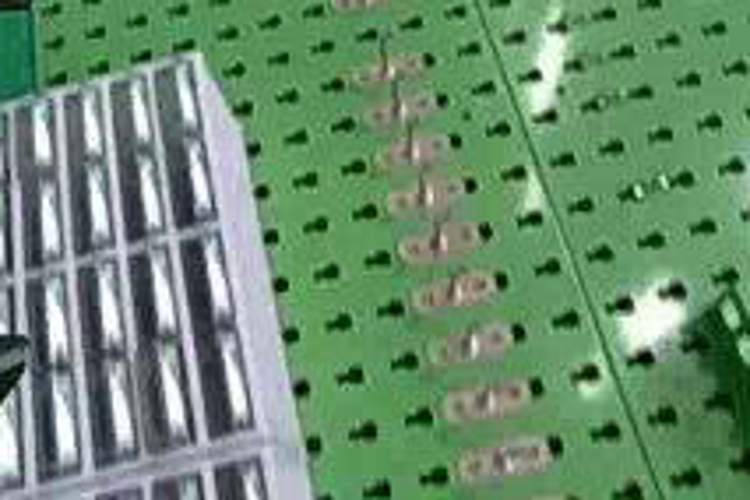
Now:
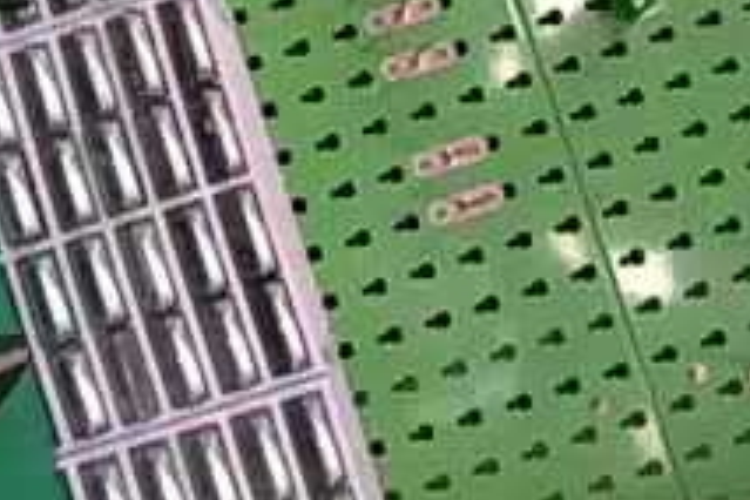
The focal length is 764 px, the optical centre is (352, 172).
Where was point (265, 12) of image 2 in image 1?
[342, 440]
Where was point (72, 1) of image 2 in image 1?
[119, 450]
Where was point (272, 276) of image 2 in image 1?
out of view
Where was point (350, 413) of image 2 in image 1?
out of view
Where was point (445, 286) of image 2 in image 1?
out of view
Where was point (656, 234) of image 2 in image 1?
out of view
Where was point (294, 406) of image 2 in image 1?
out of view
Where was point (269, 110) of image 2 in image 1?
out of view
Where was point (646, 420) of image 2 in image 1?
out of view
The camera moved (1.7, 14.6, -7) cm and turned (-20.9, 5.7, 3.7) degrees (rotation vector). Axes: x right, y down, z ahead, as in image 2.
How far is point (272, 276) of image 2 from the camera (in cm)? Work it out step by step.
Match in image 1: out of view, so can't triangulate
Depth: about 60.0 cm
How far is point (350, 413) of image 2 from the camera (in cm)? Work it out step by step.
Match in image 1: out of view, so can't triangulate
Depth: about 72.8 cm
